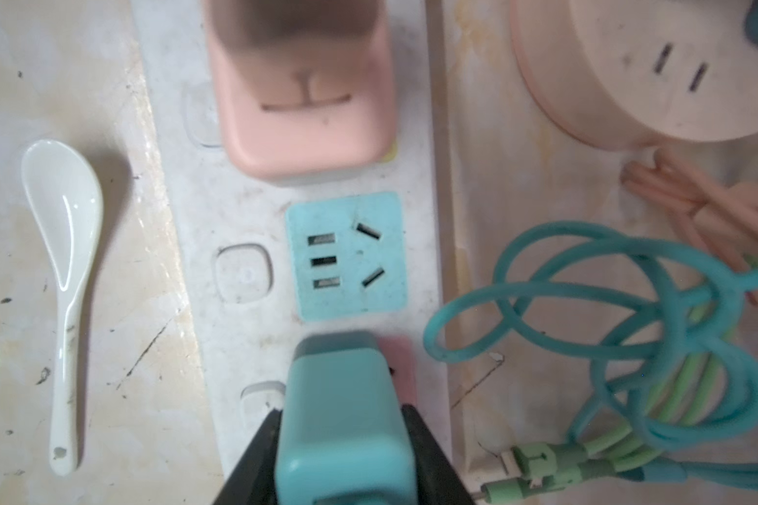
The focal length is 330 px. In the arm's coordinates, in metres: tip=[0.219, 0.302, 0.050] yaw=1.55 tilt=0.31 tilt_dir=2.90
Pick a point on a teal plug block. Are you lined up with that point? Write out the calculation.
Teal plug block: pixel (344, 463)
Going straight down, the gripper lands at: (328, 349)
Error right in the image ≈ 0.000 m
Error up in the image ≈ 0.014 m (measured in the arm's xy plane; from this camera angle, the point appears below the landing spot)
Image right, in the arm's axes = (cos(yaw), sin(yaw)) = (cos(1.55), sin(1.55)) = (0.021, 1.000)
Image up, in the arm's axes = (-sin(yaw), cos(yaw)) = (-1.000, 0.021)
Move = error right * image right + error up * image up = 0.000 * (0.021, 1.000) + 0.014 * (-1.000, 0.021) = (-0.014, 0.000) m
Goal = tip + move = (0.219, 0.302) + (-0.014, 0.000) = (0.205, 0.302) m
Length of the move = sqrt((-0.014)^2 + 0.000^2) = 0.014 m
Lined up (within 0.02 m)? 0.014 < 0.02, so yes
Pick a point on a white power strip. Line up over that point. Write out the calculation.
White power strip: pixel (227, 209)
Going straight down, the gripper lands at: (328, 349)
Error right in the image ≈ -0.030 m
Error up in the image ≈ 0.056 m
Image right, in the arm's axes = (cos(yaw), sin(yaw)) = (cos(1.55), sin(1.55)) = (0.021, 1.000)
Image up, in the arm's axes = (-sin(yaw), cos(yaw)) = (-1.000, 0.021)
Move = error right * image right + error up * image up = -0.030 * (0.021, 1.000) + 0.056 * (-1.000, 0.021) = (-0.057, -0.029) m
Goal = tip + move = (0.219, 0.302) + (-0.057, -0.029) = (0.162, 0.273) m
Length of the move = sqrt((-0.057)^2 + (-0.029)^2) = 0.064 m
Lined up to begin with (within 0.02 m)? 0.064 >= 0.02, so no
